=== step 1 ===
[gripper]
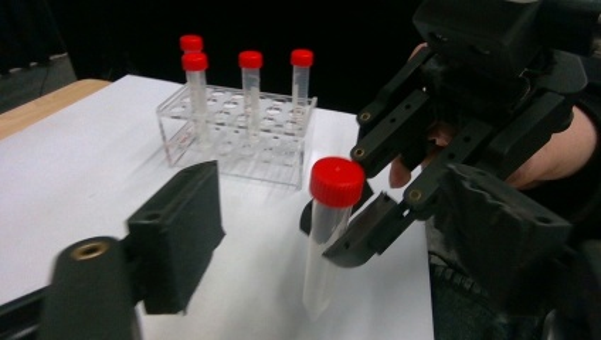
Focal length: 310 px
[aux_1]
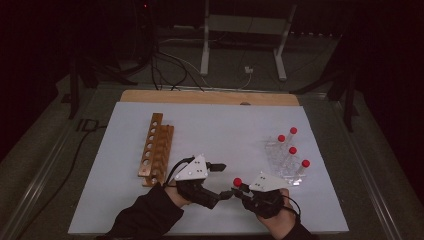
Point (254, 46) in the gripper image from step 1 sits 926 millimetres from the camera.
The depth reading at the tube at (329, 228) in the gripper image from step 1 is 131 millimetres.
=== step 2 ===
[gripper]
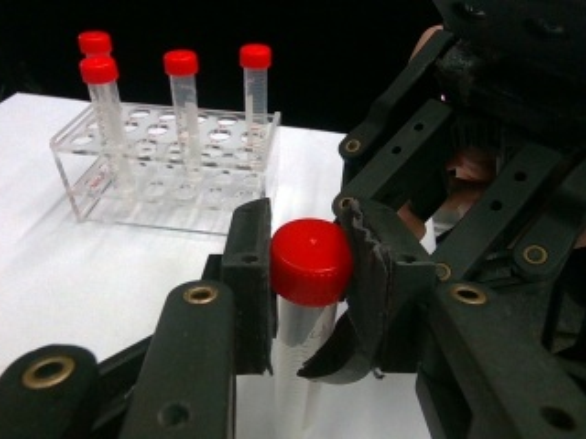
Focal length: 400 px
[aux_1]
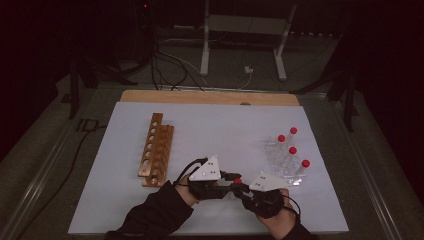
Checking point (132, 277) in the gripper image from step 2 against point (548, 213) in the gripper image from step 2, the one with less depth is point (548, 213) in the gripper image from step 2.
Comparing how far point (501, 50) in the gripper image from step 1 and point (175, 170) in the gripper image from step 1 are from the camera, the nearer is point (501, 50) in the gripper image from step 1.
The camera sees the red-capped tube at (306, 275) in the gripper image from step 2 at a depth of 80 millimetres.
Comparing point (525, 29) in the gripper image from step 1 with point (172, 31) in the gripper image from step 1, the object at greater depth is point (172, 31) in the gripper image from step 1.
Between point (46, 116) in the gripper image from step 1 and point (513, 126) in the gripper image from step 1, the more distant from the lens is point (46, 116) in the gripper image from step 1.
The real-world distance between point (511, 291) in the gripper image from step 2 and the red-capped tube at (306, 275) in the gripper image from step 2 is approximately 60 millimetres.
